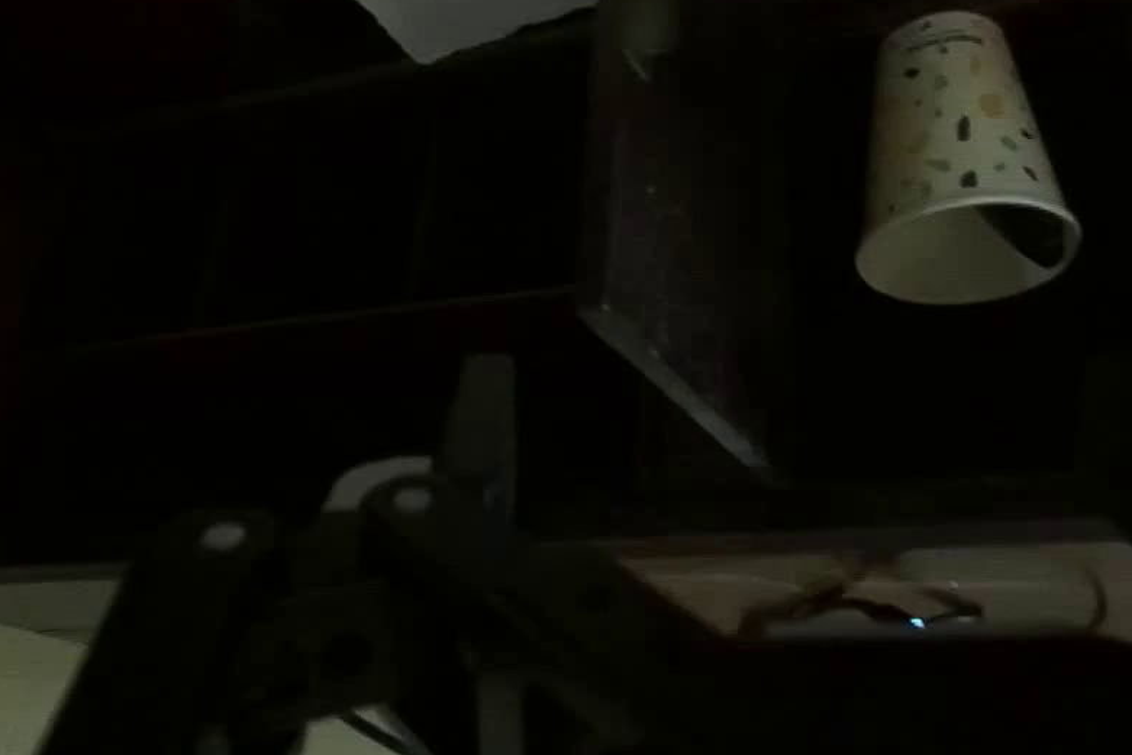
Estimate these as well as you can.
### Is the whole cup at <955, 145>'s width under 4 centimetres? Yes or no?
no

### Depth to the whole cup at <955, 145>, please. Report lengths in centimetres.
43.0 centimetres

